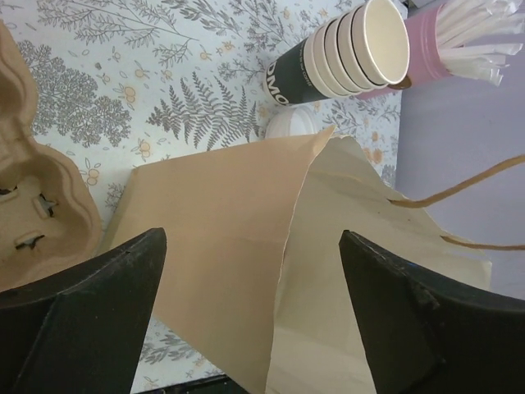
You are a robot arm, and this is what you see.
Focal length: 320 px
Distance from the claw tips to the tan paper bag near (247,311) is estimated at 3.5 cm.
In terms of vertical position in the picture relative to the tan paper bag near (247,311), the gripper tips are further up.
